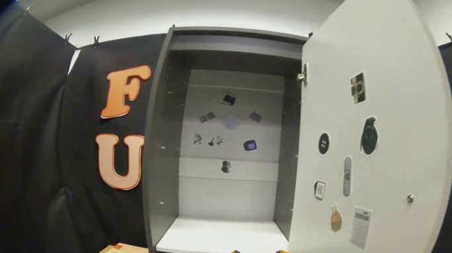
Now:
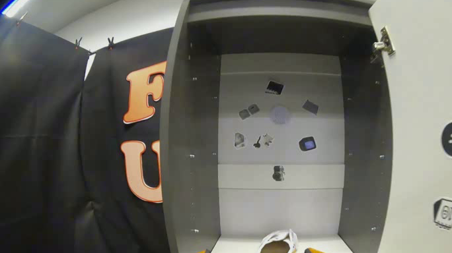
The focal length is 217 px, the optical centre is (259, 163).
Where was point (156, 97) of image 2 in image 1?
[131, 97]
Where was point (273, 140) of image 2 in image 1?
[223, 140]
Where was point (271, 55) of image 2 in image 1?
[231, 72]
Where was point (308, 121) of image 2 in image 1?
[252, 128]
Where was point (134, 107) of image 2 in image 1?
[111, 104]
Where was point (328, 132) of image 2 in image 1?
[267, 137]
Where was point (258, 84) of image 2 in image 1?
[217, 96]
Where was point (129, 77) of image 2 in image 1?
[109, 76]
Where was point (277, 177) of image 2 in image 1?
[225, 170]
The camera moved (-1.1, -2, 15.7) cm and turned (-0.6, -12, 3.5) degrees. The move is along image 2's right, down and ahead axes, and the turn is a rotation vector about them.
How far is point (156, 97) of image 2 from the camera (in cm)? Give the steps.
In image 1: (131, 97)
Lens distortion: too large to triangulate
Depth ≈ 69.4 cm
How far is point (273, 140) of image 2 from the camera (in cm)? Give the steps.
In image 1: (223, 140)
Lens distortion: small
With the camera's turn undone = (223, 140) rotated by (0.6, 12, -3.5) degrees = (267, 139)
Disparity in x = 267 − 273 = -6 px, too small to triangulate
Depth ≈ 57.1 cm
